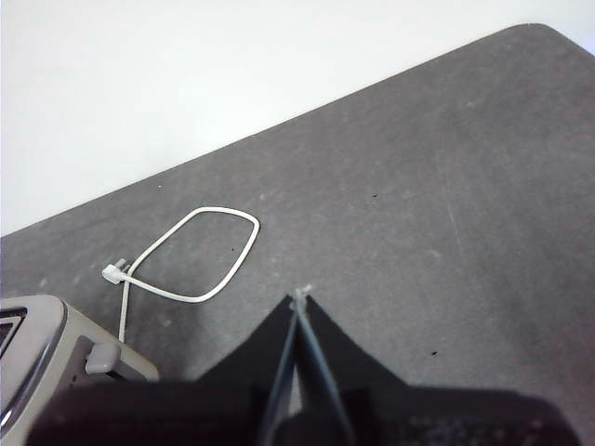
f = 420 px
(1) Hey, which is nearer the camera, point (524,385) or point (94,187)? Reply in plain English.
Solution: Going with point (524,385).
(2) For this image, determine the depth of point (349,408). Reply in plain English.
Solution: 6.9 cm, roughly.
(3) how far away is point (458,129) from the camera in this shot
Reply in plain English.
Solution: Somewhere near 61.1 cm.
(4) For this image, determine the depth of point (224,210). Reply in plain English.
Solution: Point (224,210) sits about 68.3 cm away.
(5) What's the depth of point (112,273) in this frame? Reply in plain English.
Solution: Point (112,273) sits about 64.3 cm away.
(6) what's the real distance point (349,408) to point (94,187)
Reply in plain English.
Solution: Around 90.2 cm.
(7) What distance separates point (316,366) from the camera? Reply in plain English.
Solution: About 9.4 cm from the camera.
